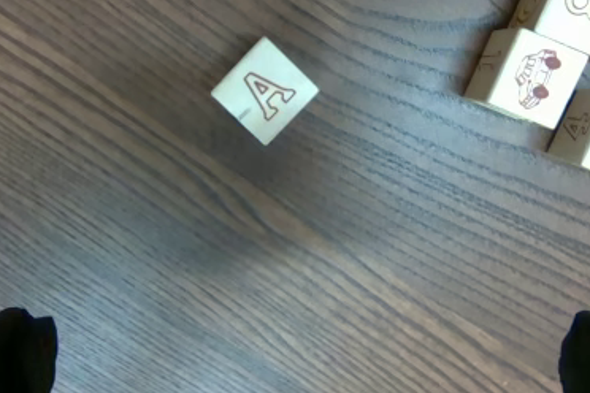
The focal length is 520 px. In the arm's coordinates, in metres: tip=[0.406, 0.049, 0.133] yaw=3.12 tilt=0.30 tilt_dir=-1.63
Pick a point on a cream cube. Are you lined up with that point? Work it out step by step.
Cream cube: pixel (264, 92)
Going straight down, the gripper lands at: (283, 188)
Error right in the image ≈ -0.008 m
Error up in the image ≈ 0.043 m
Image right, in the arm's axes = (cos(yaw), sin(yaw)) = (cos(3.12), sin(3.12)) = (-1.000, 0.022)
Image up, in the arm's axes = (-sin(yaw), cos(yaw)) = (-0.022, -1.000)
Move = error right * image right + error up * image up = -0.008 * (-1.000, 0.022) + 0.043 * (-0.022, -1.000) = (0.007, -0.043) m
Goal = tip + move = (0.406, 0.049) + (0.007, -0.043) = (0.413, 0.006) m
Length of the move = sqrt(0.007^2 + (-0.043)^2) = 0.044 m
Lined up (within 0.02 m)? 0.044 >= 0.02, so no
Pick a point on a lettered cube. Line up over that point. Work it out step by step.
Lettered cube: pixel (528, 72)
Going straight down, the gripper lands at: (283, 188)
Error right in the image ≈ 0.092 m
Error up in the image ≈ 0.052 m
Image right, in the arm's axes = (cos(yaw), sin(yaw)) = (cos(3.12), sin(3.12)) = (-1.000, 0.022)
Image up, in the arm's axes = (-sin(yaw), cos(yaw)) = (-0.022, -1.000)
Move = error right * image right + error up * image up = 0.092 * (-1.000, 0.022) + 0.052 * (-0.022, -1.000) = (-0.093, -0.050) m
Goal = tip + move = (0.406, 0.049) + (-0.093, -0.050) = (0.313, -0.001) m
Length of the move = sqrt((-0.093)^2 + (-0.050)^2) = 0.106 m
Lined up to begin with (within 0.02 m)? 0.106 >= 0.02, so no
